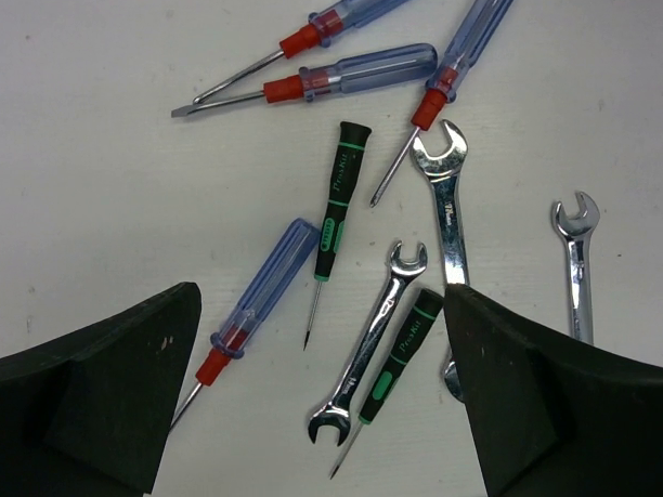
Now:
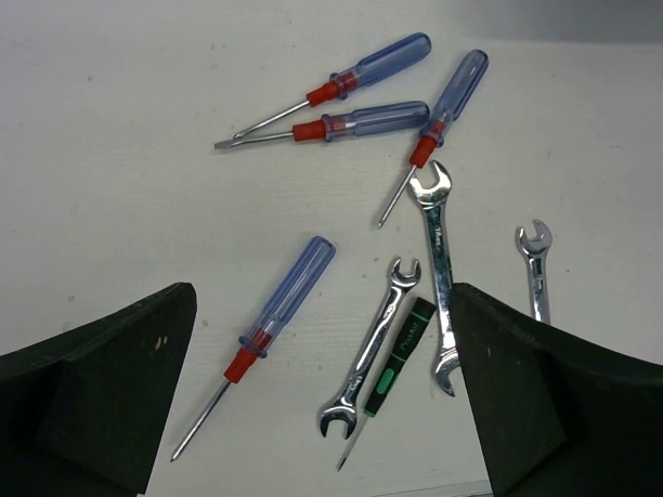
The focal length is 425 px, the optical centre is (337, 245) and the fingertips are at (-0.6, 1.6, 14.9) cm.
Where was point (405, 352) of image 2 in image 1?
[405, 354]
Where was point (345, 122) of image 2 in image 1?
[327, 77]
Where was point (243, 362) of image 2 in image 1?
[215, 363]
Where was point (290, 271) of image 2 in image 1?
[267, 259]
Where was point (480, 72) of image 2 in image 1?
out of view
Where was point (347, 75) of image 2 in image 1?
[328, 14]
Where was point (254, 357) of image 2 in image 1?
[227, 358]
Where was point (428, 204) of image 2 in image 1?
[436, 175]
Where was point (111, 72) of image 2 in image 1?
[51, 28]
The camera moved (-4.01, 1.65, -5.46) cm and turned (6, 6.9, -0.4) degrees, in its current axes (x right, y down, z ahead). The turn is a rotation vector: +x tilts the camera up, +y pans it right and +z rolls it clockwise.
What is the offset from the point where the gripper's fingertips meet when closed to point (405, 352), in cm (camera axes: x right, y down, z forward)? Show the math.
Match in image 1: (405, 354)
Lens distortion: small
With the camera's turn undone = (405, 354) rotated by (-6, -6.9, 0.4) degrees = (354, 402)
Parallax in x = 354 - 405 = -51 px
Pixels from centre = 354 - 337 = 17 px
Depth = (focal length * move right - pixels from centre * move ahead) / parallax = (425 * (-4.01) - 17 * (-5.46)) / (-51) = (-1704.25 - (-92.82)) / (-51) = -1611.43 / (-51) = 31.6 cm
Right of the camera = (x - centre x) * depth / focal length = (405 - 337) * 31.6 / 425 = 5.1 cm
Down from the camera = (y - centre y) * depth / focal length = (352 - 245) * 31.6 / 425 = 8.0 cm
From the fingertips = (right, down, depth) - fingertips = (5.1, 8.0, 31.6) - (-0.6, 1.6, 14.9) = (5.7, 6.4, 16.7) cm
If I closed now, would that point be between the fingertips? no
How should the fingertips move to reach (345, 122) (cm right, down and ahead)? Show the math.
Match in image 1: (327, 77)
Lens distortion: small
With the camera's turn undone = (327, 77) rotated by (-6, -6.9, 0.4) degrees = (278, 125)
Parallax in x = 278 - 345 = -67 px
Pixels from centre = 278 - 337 = -59 px
Depth = (focal length * move right - pixels from centre * move ahead) / parallax = (425 * (-4.01) - (-59) * (-5.46)) / (-67) = (-1704.25 - 322.14) / (-67) = -2026.39 / (-67) = 30.2 cm
Right of the camera = (x - centre x) * depth / focal length = (345 - 337) * 30.2 / 425 = 0.6 cm
Down from the camera = (y - centre y) * depth / focal length = (122 - 245) * 30.2 / 425 = -8.7 cm
From the fingertips = (right, down, depth) - fingertips = (0.6, -8.7, 30.2) - (-0.6, 1.6, 14.9) = (1.2, -10.3, 15.3) cm
If I closed now, would that point be between the fingertips? no
